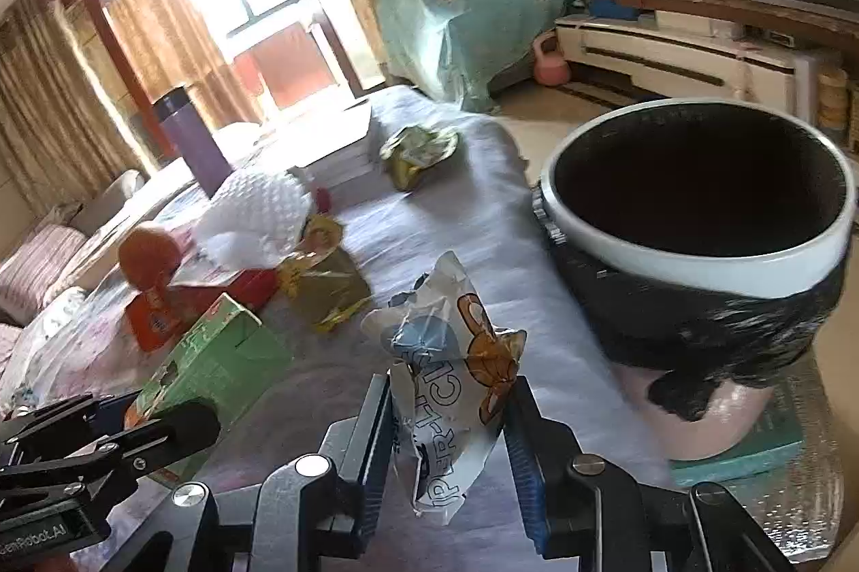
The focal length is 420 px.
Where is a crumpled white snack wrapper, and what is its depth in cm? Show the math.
Location: (450, 377)
Edges: (393, 402), (517, 368)
Size in the image = √((517 − 393)² + (402 − 368)²) = 129 px
True size ≈ 3.4 cm
Distance from the camera = focal length × true size / size in the image = 420 × 3.4 / 129 = 11.1 cm
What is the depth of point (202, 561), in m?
0.052
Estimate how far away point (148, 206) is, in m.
1.461
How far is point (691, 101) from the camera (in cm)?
24.9
